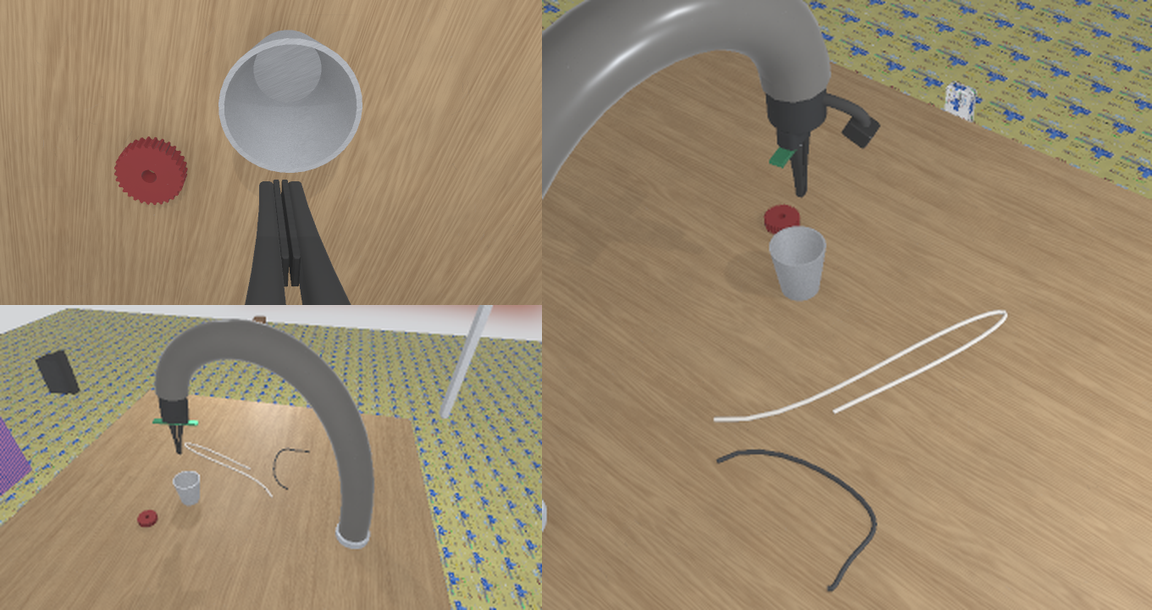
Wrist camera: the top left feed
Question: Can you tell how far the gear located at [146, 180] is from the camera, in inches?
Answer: about 12.6 in

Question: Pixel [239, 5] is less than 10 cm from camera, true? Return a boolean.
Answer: false

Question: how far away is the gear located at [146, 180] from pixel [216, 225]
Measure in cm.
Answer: about 7.5 cm

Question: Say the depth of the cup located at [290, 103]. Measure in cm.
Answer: about 29.4 cm

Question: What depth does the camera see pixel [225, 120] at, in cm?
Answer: about 22.0 cm

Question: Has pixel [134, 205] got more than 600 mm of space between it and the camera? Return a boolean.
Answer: false

